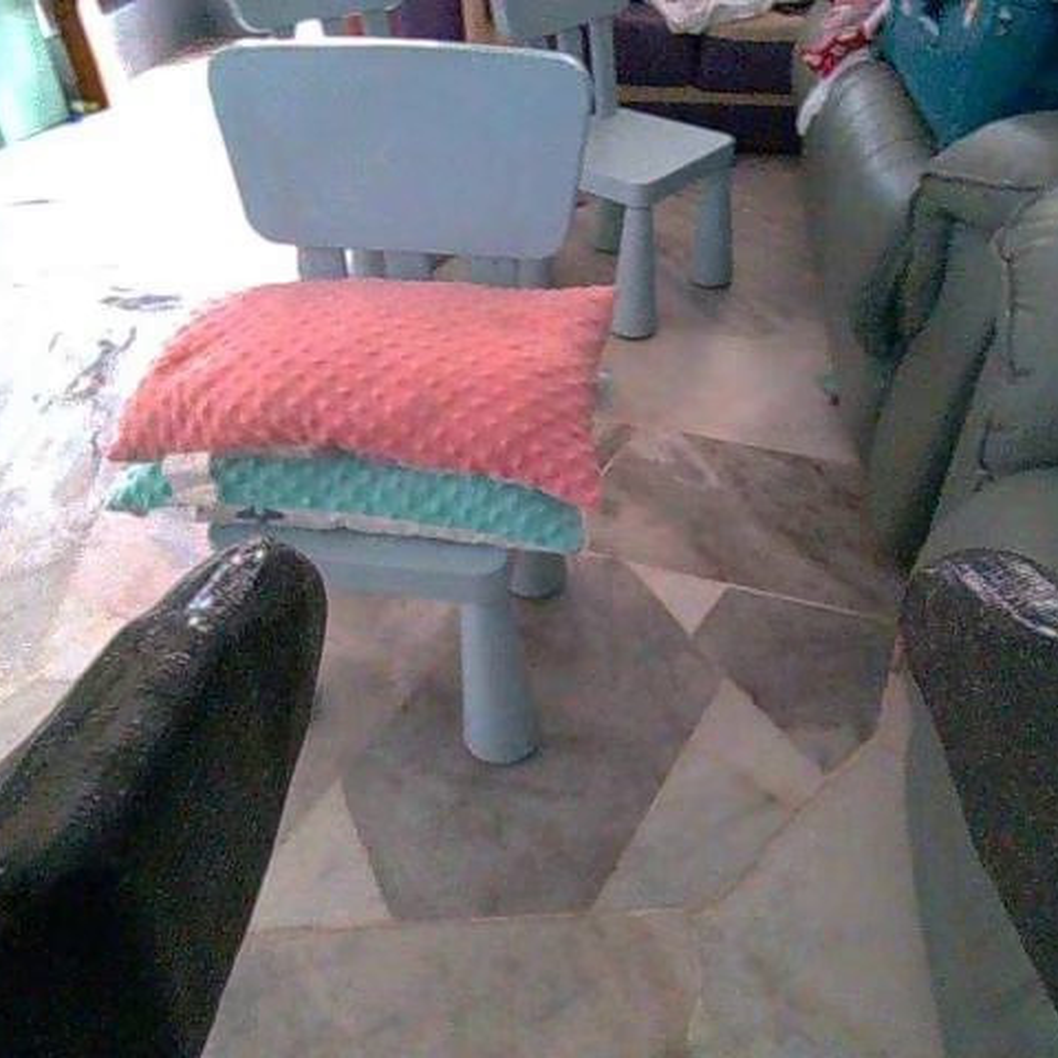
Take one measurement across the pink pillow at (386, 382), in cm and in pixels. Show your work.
True size ≈ 39.8 cm
Edge pixels: (154, 367), (594, 396)
Apparent size = √((594 - 154)² + (396 - 367)²) = 441 px
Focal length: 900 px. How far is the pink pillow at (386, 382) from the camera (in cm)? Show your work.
Depth = focal length × true size / apparent size = 900 × 39.8 / 441 = 81.2 cm
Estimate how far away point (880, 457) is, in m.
1.158
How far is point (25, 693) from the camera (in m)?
1.090
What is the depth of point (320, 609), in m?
0.105
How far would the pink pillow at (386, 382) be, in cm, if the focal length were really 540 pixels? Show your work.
Depth = focal length × true size / apparent size = 540 × 39.8 / 441 = 48.7 cm
